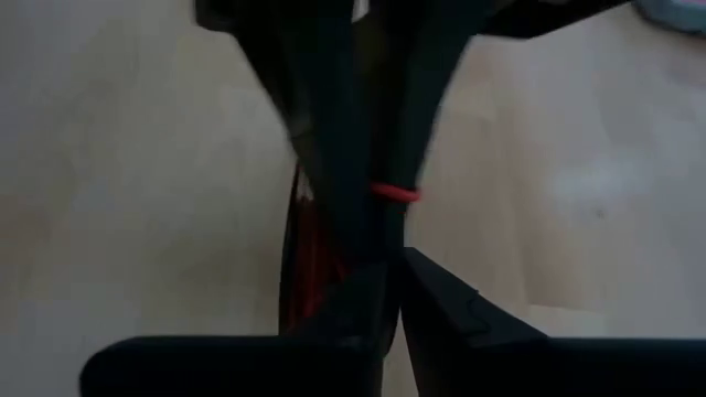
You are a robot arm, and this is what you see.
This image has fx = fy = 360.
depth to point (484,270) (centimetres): 17.9
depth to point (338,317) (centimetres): 6.3
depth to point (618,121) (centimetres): 25.9
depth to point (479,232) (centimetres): 19.0
